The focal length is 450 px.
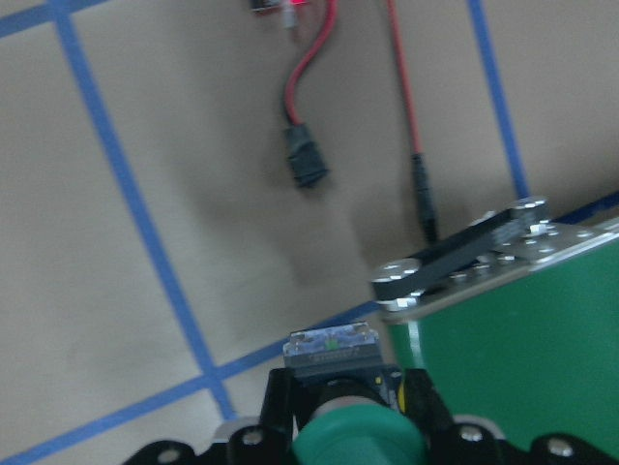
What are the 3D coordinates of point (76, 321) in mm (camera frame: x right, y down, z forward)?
(-143, 53, 273)

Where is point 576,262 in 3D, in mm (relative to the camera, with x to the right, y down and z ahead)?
(146, 15, 247)

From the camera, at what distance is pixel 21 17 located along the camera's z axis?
249 mm

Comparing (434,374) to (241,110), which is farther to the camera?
(241,110)

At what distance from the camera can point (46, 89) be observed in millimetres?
256

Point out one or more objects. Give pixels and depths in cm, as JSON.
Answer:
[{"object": "green button", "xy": [358, 441], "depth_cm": 11.1}]

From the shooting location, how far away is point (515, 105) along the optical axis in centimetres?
30.6

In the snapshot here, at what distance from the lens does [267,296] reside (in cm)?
29.1

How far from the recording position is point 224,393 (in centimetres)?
29.4

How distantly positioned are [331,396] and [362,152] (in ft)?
0.613

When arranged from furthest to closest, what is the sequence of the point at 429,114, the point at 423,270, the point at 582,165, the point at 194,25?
the point at 582,165
the point at 429,114
the point at 194,25
the point at 423,270

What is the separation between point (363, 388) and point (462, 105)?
0.224 m

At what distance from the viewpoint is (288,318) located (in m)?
0.296

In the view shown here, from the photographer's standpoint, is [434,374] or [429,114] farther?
[429,114]

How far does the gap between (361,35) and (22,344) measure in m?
0.281

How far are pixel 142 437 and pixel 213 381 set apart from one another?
0.057m

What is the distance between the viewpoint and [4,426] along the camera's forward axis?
0.273m

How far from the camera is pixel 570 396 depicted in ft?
0.839
